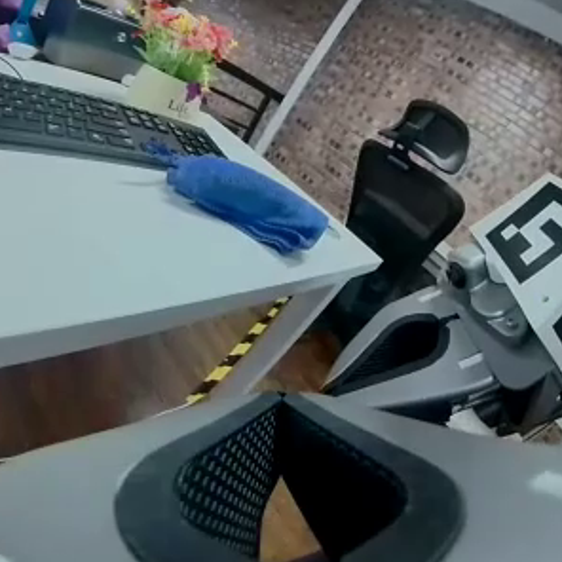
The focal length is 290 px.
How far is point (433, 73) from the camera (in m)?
1.679
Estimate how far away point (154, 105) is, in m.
0.401
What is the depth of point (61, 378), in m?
0.675
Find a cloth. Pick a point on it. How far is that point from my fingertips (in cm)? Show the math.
Where the fingertips would meet: at (294, 391), depth: about 11.0 cm
Cloth: at (245, 198), depth: about 26.6 cm
Forward = object depth - fingertip depth = 26.6 - 11.0 = 15.6 cm
Right of the fingertips: about -3.6 cm
Down from the fingertips: about -11.1 cm
Straight-line distance = sqrt(forward^2 + right^2 + down^2) = sqrt(15.6^2 + (-3.6)^2 + (-11.1)^2) = 19.5 cm
